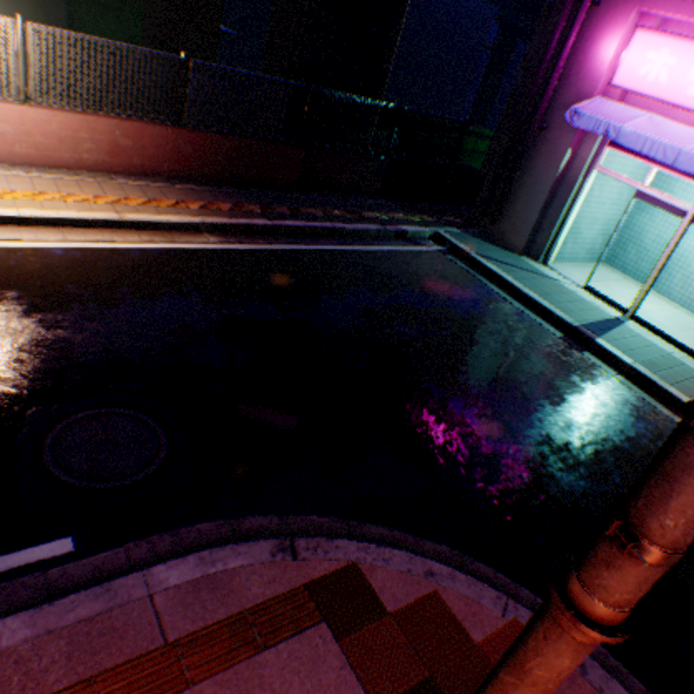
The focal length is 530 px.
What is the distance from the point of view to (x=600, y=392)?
854cm

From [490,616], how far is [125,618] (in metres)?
2.78

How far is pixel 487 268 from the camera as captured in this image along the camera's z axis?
1163cm

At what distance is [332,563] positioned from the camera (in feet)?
14.4

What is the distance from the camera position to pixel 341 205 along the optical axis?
12462 mm

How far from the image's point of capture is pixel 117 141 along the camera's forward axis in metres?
9.85

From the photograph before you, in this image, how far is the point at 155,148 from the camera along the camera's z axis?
1025cm

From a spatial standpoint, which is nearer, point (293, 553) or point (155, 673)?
point (155, 673)

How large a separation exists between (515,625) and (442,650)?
0.74 metres

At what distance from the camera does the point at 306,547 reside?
4.46 m

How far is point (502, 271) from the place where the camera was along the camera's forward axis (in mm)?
11613

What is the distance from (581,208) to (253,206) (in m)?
7.73

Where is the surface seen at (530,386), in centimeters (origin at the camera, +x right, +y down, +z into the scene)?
(287, 60, 812)

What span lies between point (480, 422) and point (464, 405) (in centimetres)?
34

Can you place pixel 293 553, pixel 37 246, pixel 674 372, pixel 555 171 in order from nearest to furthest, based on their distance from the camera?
pixel 293 553 < pixel 37 246 < pixel 674 372 < pixel 555 171

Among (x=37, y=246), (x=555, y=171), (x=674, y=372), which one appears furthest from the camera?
(x=555, y=171)

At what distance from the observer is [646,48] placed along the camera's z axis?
1008 cm

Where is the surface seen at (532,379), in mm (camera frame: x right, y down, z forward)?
(2960, 504, 8313)

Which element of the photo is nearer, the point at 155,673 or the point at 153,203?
the point at 155,673

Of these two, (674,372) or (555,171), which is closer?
(674,372)

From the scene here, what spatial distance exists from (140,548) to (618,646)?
13.8 ft

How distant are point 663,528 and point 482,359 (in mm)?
7123

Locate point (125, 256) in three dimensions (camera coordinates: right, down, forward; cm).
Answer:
(-332, -138, 818)
